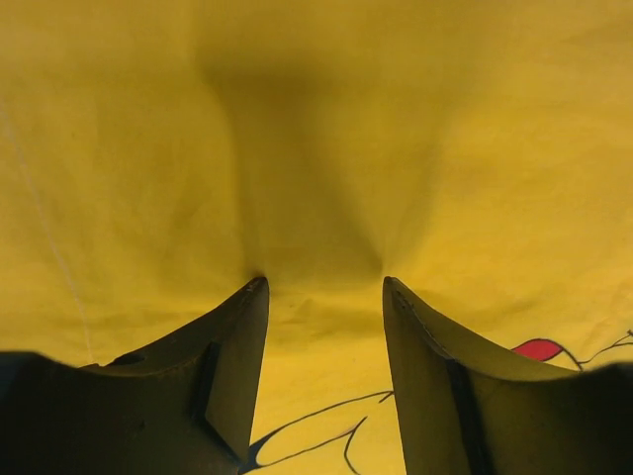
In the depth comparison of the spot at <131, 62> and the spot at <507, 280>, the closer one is the spot at <131, 62>.
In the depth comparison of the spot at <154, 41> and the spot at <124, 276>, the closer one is the spot at <154, 41>.
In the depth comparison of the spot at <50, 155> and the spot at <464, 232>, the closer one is the spot at <50, 155>.
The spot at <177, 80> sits 0.098 m from the camera.
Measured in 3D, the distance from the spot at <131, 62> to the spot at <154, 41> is 0.008 m.
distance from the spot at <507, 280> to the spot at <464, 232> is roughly 0.040 m
